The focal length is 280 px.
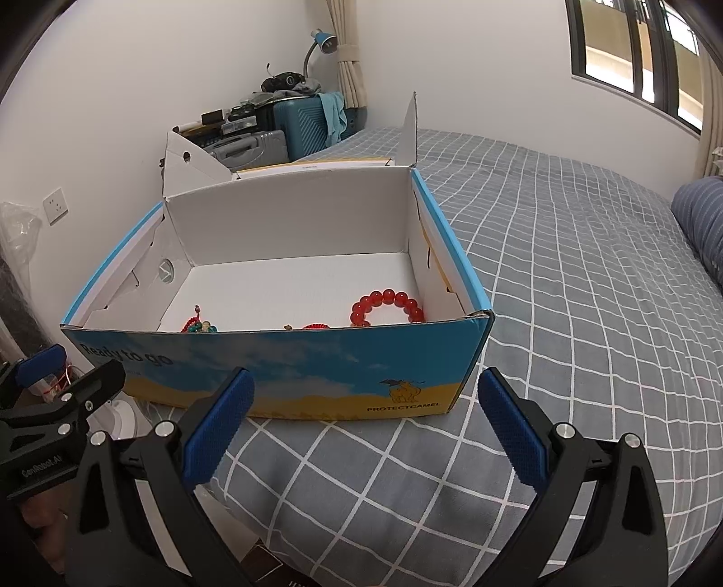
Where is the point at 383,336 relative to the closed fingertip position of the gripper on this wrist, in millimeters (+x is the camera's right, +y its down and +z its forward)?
(6, -16, 2)

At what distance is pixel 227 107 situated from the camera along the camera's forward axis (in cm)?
84.9

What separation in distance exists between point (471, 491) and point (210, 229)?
40.6cm

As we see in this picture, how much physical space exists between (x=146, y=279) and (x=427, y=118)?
1263 mm

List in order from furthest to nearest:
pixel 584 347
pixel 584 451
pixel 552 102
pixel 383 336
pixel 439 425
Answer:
pixel 552 102 → pixel 584 347 → pixel 439 425 → pixel 383 336 → pixel 584 451

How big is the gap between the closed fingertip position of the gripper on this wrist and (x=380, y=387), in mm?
43

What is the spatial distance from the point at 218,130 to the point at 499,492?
3.903 ft

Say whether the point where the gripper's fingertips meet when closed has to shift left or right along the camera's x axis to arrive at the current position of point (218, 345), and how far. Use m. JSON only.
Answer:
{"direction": "left", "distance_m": 0.082}

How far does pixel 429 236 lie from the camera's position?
22.8 cm

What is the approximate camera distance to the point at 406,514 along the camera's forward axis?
142 millimetres

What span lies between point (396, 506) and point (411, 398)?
0.08 m

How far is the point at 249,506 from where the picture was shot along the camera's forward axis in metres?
0.15

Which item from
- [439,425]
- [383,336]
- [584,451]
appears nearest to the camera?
[584,451]

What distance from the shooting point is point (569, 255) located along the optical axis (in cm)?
38.6

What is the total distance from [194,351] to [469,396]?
0.21 meters

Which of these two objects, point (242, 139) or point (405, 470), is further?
point (242, 139)

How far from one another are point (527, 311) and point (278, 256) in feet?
1.06

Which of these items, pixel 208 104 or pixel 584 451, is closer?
pixel 584 451

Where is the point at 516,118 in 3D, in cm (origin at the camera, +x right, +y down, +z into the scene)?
(62.0, -73.8, 87.6)

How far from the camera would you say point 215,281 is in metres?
0.34

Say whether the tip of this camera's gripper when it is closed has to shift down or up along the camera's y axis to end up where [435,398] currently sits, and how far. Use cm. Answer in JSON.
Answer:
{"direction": "down", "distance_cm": 3.7}

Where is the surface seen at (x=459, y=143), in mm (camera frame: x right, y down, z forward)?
(358, -597, 945)

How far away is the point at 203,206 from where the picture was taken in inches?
11.94

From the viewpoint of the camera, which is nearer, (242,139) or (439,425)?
(439,425)

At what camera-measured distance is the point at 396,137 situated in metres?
1.05

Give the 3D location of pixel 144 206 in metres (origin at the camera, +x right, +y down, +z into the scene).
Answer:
(-0.807, -0.316, 0.718)

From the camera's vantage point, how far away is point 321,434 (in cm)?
19.1
